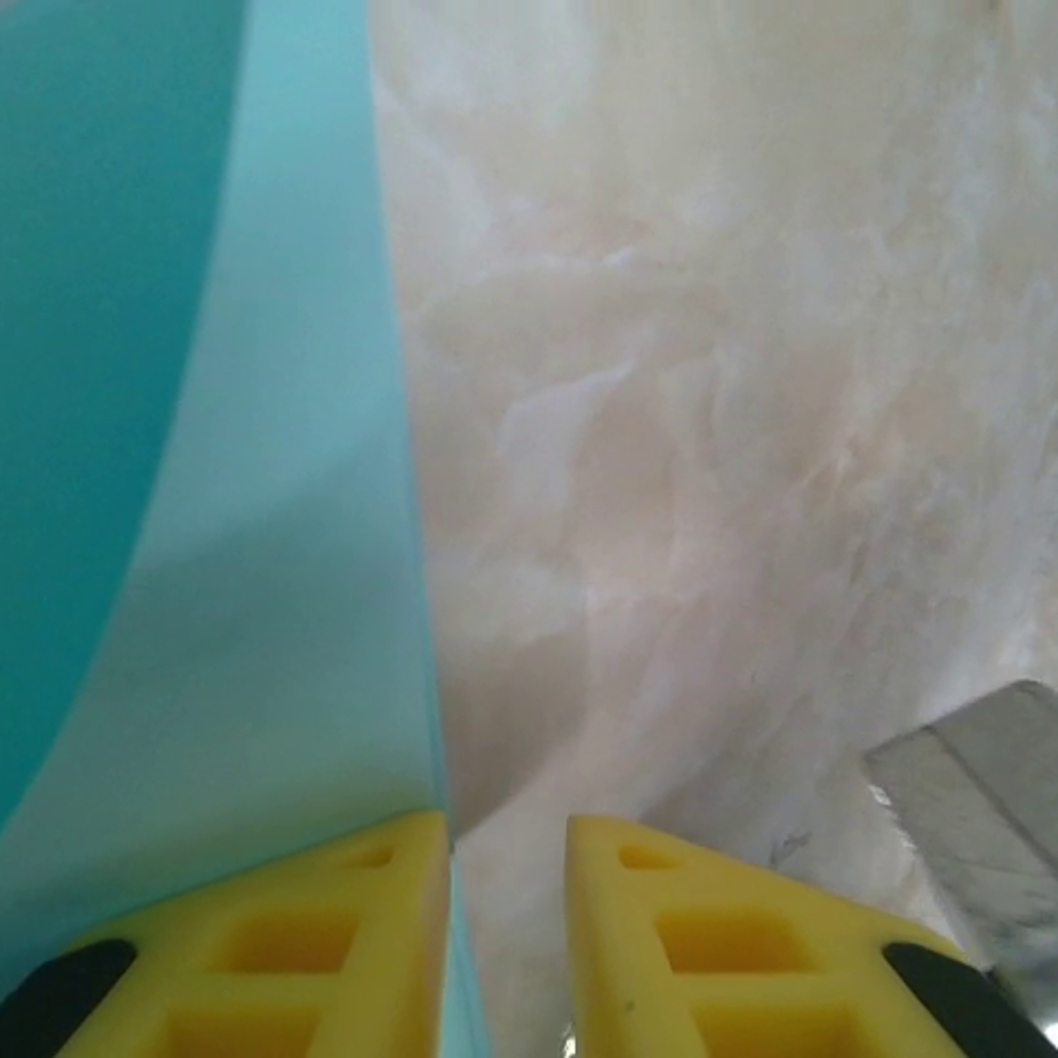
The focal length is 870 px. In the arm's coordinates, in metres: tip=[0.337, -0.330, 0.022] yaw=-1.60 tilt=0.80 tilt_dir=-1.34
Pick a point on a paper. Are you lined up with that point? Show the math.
Paper: pixel (73, 441)
Going straight down, the gripper lands at: (463, 826)
Error right in the picture ~ -0.036 m
Error up in the picture ~ 0.048 m
Picture right, in the arm's axes = (cos(yaw), sin(yaw)) = (cos(-1.60), sin(-1.60)) = (-0.029, -1.000)
Picture up, in the arm's axes = (-sin(yaw), cos(yaw)) = (1.000, -0.029)
Move = error right * picture right + error up * picture up = -0.036 * (-0.029, -1.000) + 0.048 * (1.000, -0.029) = (0.049, 0.035) m
New position = tip + move = (0.337, -0.330) + (0.049, 0.035) = (0.386, -0.295) m
Distance to move = sqrt(0.049**2 + 0.035**2) = 0.060 m
Lined up (within 0.02 m)? 0.060 >= 0.02, so no
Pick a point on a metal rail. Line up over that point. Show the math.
Metal rail: pixel (1043, 838)
Going straight down, the gripper lands at: (463, 826)
Error right in the picture ~ 0.026 m
Error up in the picture ~ 0.011 m
Picture right, in the arm's axes = (cos(yaw), sin(yaw)) = (cos(-1.60), sin(-1.60)) = (-0.029, -1.000)
Picture up, in the arm's axes = (-sin(yaw), cos(yaw)) = (1.000, -0.029)
Move = error right * picture right + error up * picture up = 0.026 * (-0.029, -1.000) + 0.011 * (1.000, -0.029) = (0.010, -0.026) m
New position = tip + move = (0.337, -0.330) + (0.010, -0.026) = (0.347, -0.356) m
Distance to move = sqrt(0.010**2 + (-0.026)**2) = 0.028 m
Already lined up (within 0.02 m)? 0.028 >= 0.02, so no
